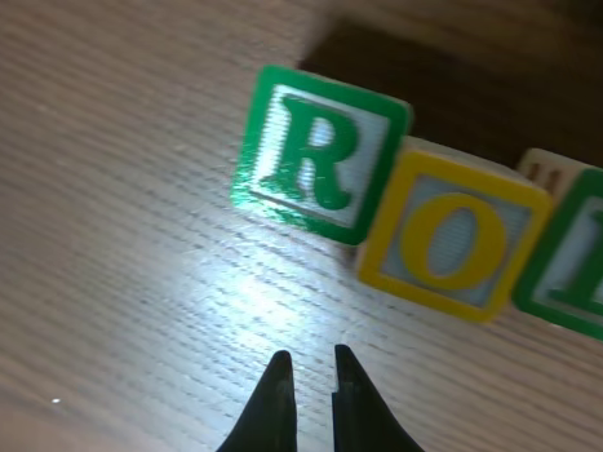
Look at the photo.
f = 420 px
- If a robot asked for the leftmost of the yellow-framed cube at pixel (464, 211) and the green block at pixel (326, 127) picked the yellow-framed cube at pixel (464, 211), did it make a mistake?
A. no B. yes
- B.
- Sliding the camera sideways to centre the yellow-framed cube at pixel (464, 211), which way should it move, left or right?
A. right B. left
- A.
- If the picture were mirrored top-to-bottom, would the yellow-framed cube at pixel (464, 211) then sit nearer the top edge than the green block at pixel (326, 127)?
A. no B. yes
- B.
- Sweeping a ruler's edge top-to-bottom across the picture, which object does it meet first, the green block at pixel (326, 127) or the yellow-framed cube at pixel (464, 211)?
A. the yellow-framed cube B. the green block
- B.
